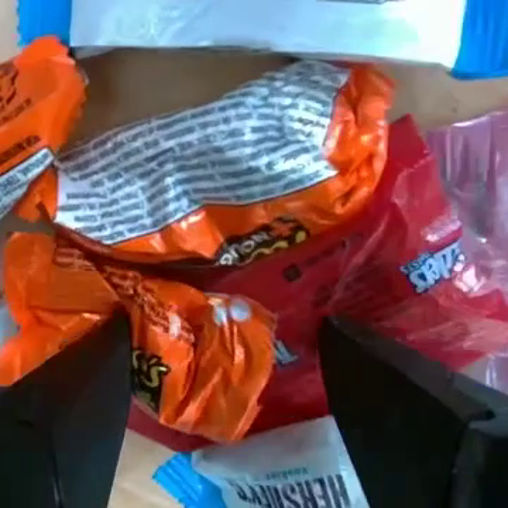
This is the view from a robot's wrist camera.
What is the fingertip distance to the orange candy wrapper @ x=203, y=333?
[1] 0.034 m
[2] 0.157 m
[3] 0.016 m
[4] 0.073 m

[3]

